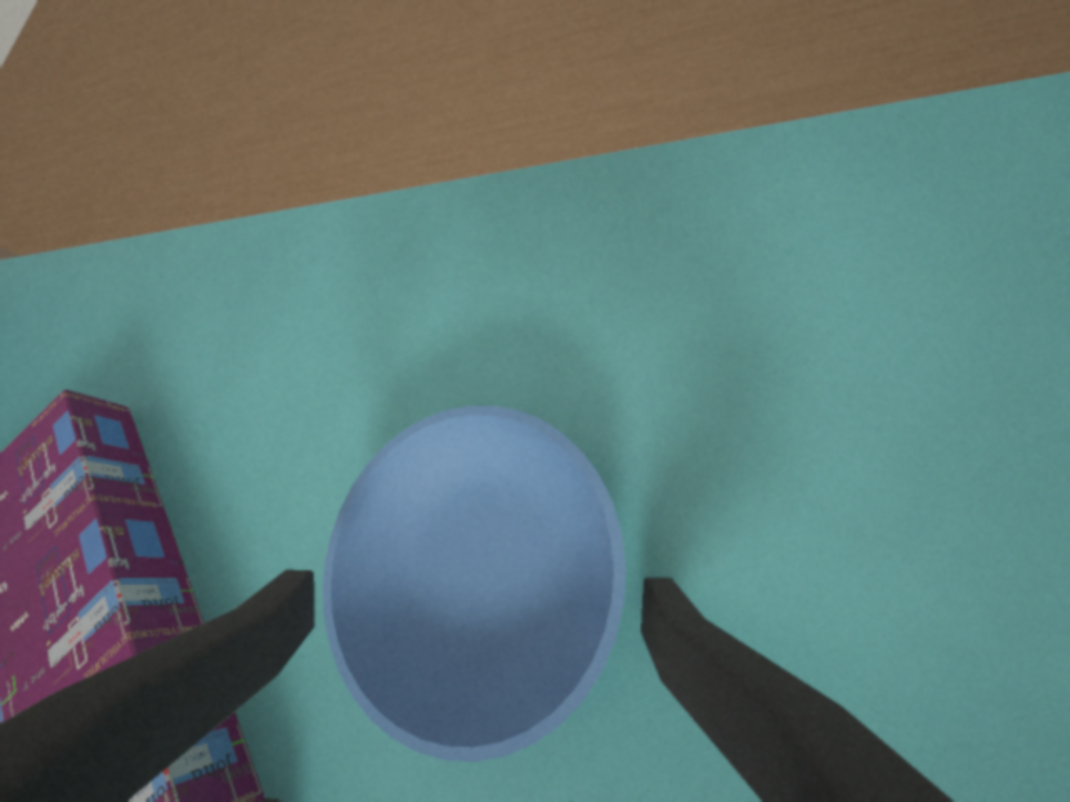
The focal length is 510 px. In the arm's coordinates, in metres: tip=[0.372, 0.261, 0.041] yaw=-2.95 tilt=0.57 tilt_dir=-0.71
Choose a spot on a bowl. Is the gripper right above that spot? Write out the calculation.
Bowl: at (473, 583)
Spot straight below the gripper: (507, 600)
Error right in the image ≈ -0.011 m
Error up in the image ≈ 0.004 m
Image right, in the arm's axes = (cos(yaw), sin(yaw)) = (cos(-2.95), sin(-2.95)) = (-0.982, -0.190)
Image up, in the arm's axes = (-sin(yaw), cos(yaw)) = (0.190, -0.982)
Move = error right * image right + error up * image up = -0.011 * (-0.982, -0.190) + 0.004 * (0.190, -0.982) = (0.012, -0.002) m
Target = tip + move = (0.372, 0.261) + (0.012, -0.002) = (0.384, 0.259) m
Distance to move = sqrt(0.012^2 + (-0.002)^2) = 0.012 m
Lined up (within 0.02 m)? 0.012 < 0.02, so yes
